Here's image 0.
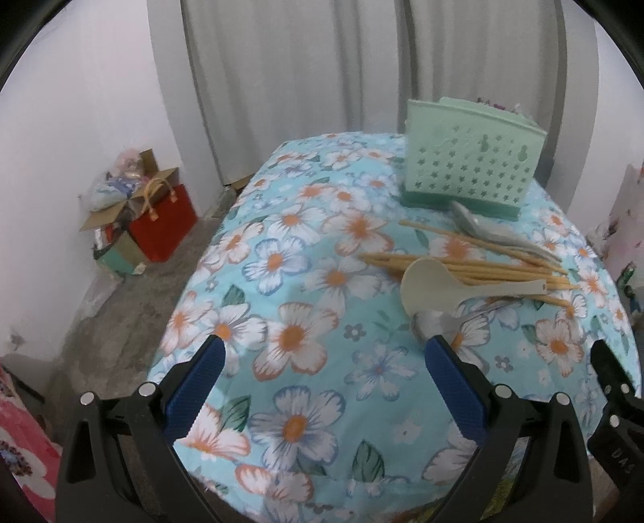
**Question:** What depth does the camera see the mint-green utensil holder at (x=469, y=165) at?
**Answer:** 23.9 cm

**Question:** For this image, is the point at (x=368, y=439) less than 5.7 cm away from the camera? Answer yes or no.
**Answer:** No

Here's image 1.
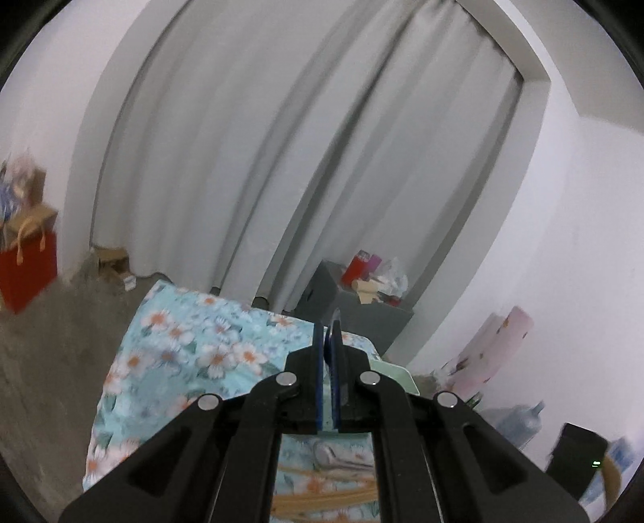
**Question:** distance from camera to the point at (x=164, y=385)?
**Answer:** 27.0 cm

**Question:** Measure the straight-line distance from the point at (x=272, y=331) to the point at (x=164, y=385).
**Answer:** 25.8 cm

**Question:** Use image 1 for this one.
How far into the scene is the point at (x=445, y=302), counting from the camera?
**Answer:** 140.2 cm

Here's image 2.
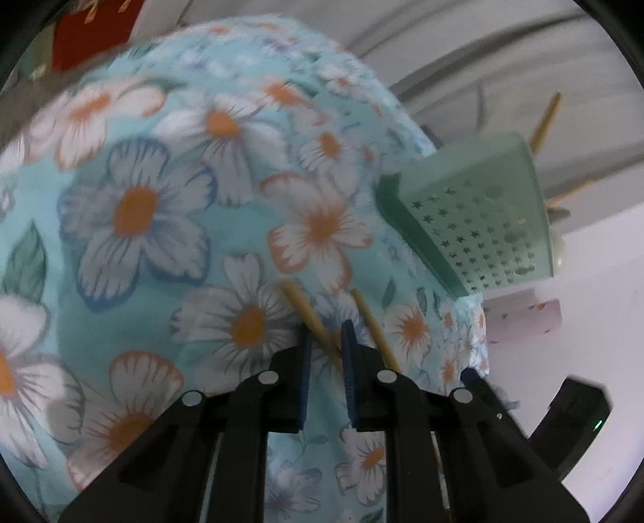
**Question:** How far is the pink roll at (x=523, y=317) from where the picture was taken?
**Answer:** 111.0 cm

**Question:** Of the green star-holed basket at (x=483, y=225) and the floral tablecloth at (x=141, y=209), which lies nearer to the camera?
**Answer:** The floral tablecloth

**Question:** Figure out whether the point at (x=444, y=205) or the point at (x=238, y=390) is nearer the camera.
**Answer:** The point at (x=238, y=390)

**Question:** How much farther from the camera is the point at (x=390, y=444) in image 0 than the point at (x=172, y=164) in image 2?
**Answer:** 4.9 cm

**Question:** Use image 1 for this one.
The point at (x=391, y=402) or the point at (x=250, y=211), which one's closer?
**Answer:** The point at (x=391, y=402)

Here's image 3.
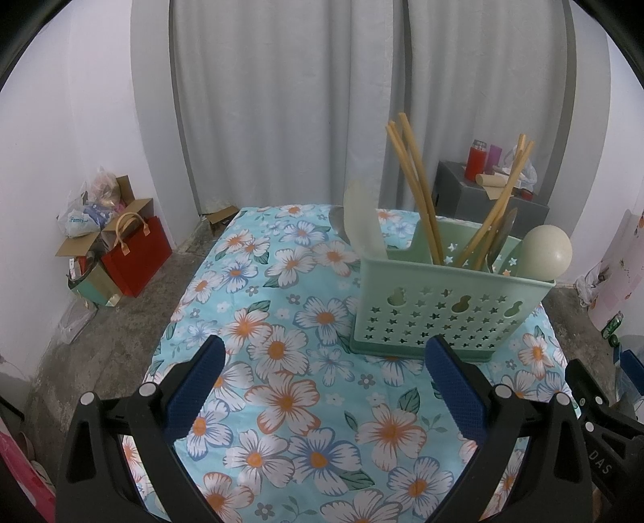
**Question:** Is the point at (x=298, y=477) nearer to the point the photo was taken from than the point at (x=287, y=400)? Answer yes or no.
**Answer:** Yes

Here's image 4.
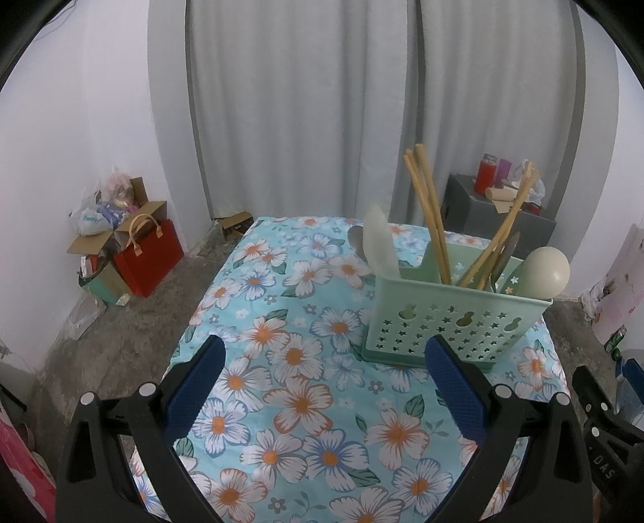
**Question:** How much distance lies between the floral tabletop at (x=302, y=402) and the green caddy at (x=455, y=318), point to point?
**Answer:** 17.0 cm

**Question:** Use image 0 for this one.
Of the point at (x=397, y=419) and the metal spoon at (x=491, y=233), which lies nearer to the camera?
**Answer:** The point at (x=397, y=419)

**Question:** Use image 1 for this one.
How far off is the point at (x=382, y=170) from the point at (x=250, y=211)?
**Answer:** 70.7 cm

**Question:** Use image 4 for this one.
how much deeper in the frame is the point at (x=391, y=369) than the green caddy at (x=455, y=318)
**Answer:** 6.5 cm

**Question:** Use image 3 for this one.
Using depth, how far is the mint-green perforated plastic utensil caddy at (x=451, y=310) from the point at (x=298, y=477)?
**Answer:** 19.8 cm

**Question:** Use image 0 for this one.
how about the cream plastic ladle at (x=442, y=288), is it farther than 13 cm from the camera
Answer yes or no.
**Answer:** Yes

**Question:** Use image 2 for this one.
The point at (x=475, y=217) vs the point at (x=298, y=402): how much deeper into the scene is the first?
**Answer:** 10.8 cm

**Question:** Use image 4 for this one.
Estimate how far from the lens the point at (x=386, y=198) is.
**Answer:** 105.2 cm

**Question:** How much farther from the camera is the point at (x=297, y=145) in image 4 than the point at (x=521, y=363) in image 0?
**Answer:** 88.7 cm

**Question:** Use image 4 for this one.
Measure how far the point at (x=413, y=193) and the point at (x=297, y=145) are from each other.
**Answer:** 58.0 cm

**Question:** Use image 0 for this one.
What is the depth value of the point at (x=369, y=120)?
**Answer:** 98.2 cm

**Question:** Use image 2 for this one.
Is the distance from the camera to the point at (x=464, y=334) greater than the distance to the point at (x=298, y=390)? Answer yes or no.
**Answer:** Yes

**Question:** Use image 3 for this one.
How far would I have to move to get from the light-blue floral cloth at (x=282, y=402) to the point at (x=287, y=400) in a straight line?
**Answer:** 0.6 cm

